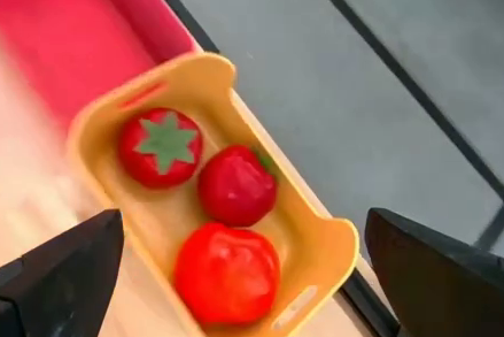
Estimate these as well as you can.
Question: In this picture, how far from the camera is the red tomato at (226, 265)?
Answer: 264 millimetres

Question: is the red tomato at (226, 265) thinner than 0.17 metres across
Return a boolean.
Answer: True

